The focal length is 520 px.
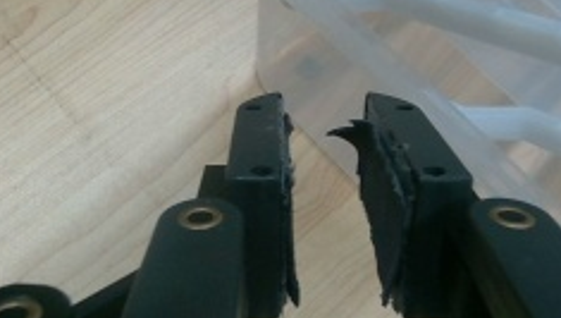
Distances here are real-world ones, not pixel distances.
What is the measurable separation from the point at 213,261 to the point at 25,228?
0.194m

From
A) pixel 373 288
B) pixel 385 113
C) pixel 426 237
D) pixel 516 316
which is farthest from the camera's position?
pixel 373 288

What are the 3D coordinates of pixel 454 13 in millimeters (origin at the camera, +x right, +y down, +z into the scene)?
(96, -80, 281)

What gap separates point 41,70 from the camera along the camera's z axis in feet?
0.836

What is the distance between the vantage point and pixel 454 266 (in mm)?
84

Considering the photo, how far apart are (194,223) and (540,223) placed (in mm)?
51

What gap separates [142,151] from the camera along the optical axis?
24.5 cm

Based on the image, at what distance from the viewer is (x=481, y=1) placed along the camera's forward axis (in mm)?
290

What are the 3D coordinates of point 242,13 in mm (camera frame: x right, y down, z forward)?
(-20, -78, 276)

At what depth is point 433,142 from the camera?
0.095 metres

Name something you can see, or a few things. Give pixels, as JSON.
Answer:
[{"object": "tub wall", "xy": [402, 53]}]

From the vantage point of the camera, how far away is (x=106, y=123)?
0.816ft

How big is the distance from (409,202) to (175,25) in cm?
21.3

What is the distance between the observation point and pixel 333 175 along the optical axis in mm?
249

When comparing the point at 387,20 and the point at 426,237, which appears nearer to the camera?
the point at 426,237

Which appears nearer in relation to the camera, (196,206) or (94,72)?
(196,206)

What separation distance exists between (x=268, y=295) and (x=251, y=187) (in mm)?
19

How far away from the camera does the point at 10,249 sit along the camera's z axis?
22.6 centimetres
